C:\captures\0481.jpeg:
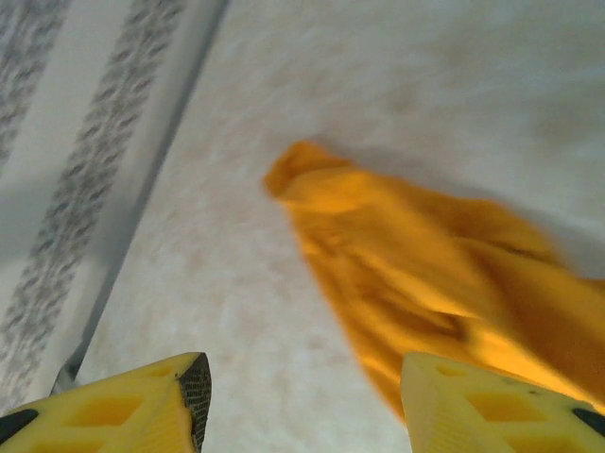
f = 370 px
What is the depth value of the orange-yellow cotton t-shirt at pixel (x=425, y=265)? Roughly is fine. 10 inches.
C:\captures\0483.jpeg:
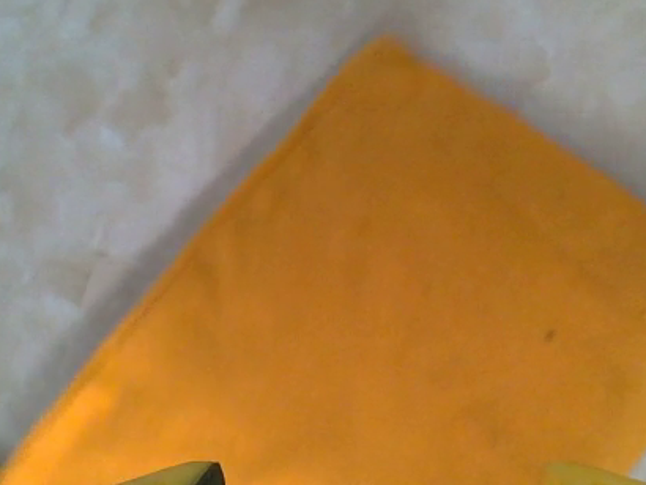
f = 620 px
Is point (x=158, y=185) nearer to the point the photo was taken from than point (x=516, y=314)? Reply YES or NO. NO.
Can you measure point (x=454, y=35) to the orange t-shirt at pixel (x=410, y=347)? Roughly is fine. 4 inches.
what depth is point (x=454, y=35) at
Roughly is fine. 8 inches.
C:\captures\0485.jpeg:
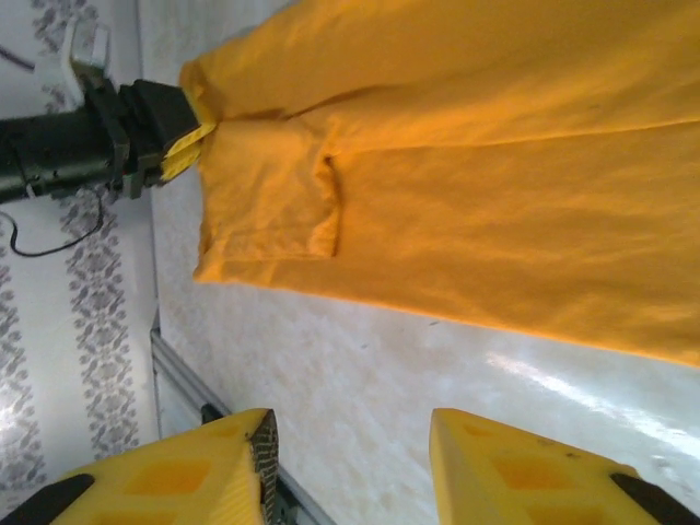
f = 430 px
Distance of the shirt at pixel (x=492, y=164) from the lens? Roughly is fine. 8 inches.
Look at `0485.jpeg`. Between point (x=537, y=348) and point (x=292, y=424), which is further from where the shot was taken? Point (x=292, y=424).
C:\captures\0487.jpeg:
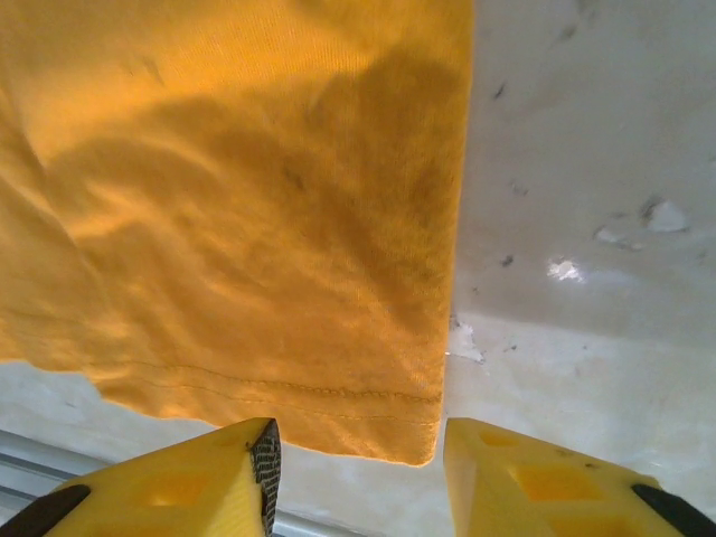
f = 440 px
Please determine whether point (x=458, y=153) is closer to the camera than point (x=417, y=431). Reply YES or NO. YES.
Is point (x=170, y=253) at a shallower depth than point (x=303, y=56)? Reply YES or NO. NO.
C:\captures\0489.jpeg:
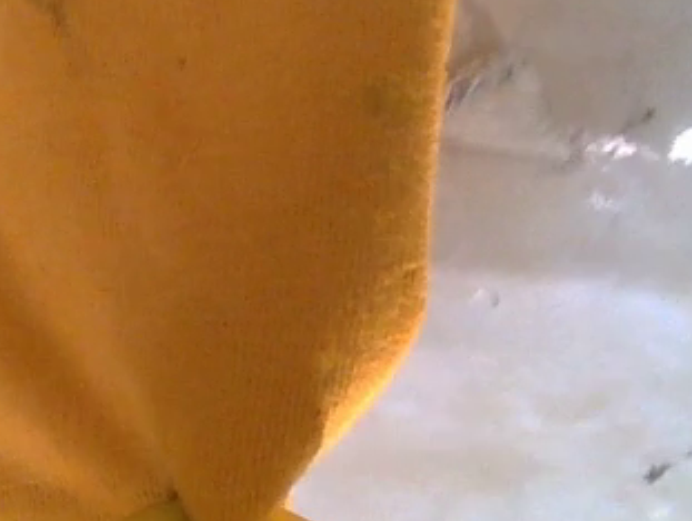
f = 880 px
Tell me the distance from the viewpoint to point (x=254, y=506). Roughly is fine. 4 inches.
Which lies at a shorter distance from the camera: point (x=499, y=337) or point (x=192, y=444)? Point (x=192, y=444).
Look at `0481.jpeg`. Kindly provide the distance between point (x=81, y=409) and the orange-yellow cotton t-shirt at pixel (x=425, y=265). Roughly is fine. 8 inches.
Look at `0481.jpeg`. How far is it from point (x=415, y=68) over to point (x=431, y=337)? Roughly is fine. 10 inches.
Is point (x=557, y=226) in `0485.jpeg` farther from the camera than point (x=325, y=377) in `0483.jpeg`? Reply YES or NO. NO.
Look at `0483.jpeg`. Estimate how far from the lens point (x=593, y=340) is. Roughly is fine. 7 inches.
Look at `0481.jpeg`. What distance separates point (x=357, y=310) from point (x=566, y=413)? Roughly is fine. 10 inches.
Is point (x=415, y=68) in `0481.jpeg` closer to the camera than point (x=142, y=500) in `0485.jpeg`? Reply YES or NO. NO.
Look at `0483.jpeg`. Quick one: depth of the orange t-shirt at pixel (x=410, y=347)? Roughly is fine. 8 inches.
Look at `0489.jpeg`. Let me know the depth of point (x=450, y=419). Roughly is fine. 5 inches.
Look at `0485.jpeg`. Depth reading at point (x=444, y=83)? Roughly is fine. 9 inches.
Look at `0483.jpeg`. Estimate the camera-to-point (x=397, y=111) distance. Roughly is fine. 8 inches.
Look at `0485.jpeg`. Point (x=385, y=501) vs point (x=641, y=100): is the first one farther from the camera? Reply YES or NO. YES.
